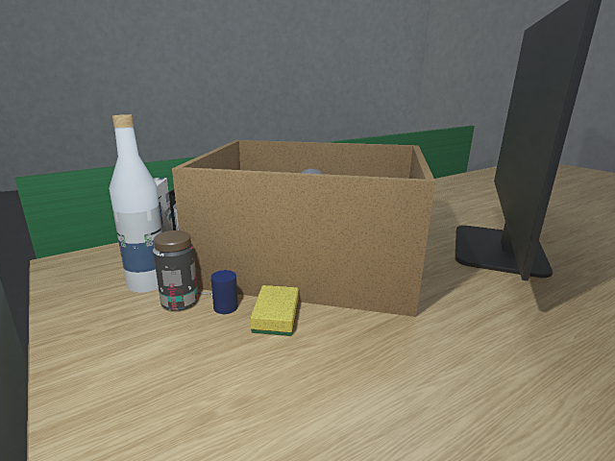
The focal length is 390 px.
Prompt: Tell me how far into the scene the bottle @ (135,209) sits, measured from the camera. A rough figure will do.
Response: I'd say 0.62m.

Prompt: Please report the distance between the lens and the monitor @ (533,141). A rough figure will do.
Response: Maybe 0.65m.

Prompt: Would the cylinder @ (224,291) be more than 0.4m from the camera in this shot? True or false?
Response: true

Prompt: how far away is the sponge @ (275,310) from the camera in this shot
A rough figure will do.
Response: Maybe 0.58m.

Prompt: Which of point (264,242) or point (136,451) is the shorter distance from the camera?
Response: It's point (136,451).

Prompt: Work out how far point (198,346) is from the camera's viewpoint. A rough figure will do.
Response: The depth is 0.54m.

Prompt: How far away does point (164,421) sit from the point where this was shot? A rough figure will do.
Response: Depth: 0.42m.

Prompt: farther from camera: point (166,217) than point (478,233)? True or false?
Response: false

